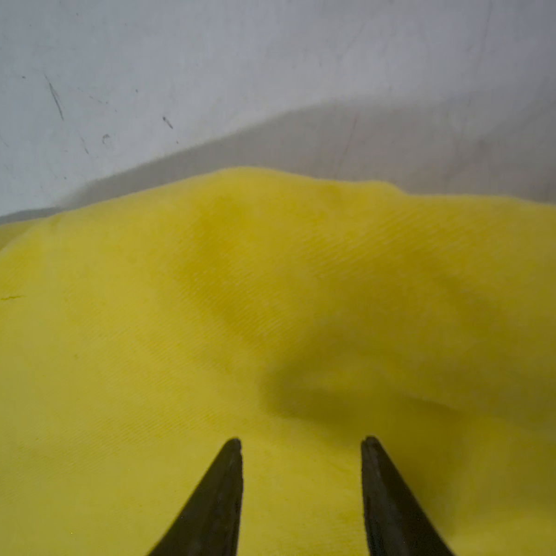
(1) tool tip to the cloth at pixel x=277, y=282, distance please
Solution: 4.9 centimetres
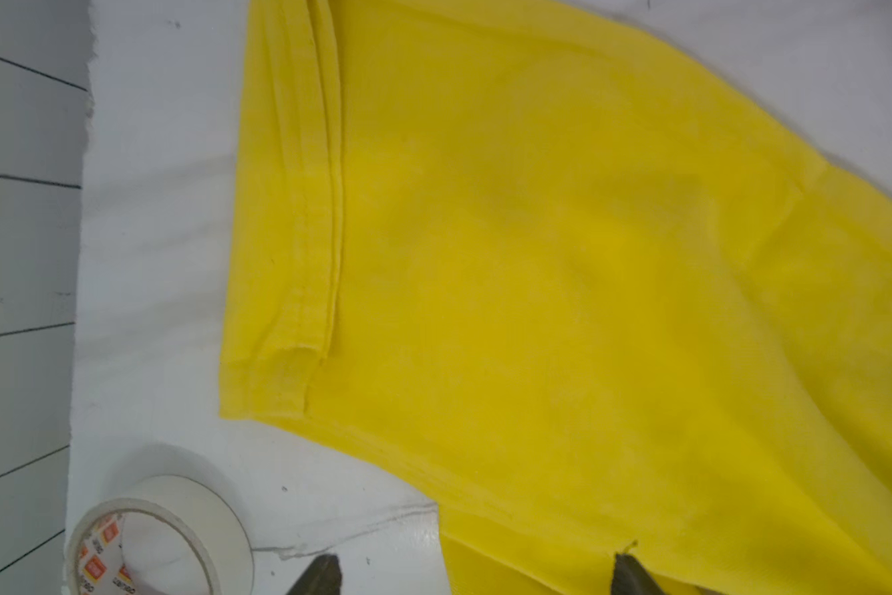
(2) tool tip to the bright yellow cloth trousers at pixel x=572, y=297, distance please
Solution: 12.7 centimetres
